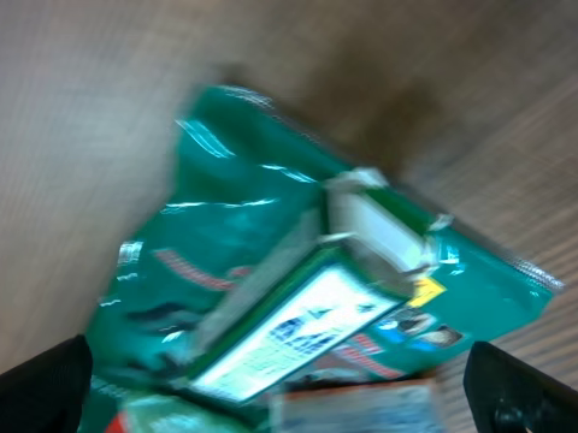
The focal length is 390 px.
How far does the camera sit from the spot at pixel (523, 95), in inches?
Around 4.2 in.

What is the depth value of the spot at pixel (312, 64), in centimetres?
Around 11.2 cm.

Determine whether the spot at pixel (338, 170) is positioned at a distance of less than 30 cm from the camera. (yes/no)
Yes.

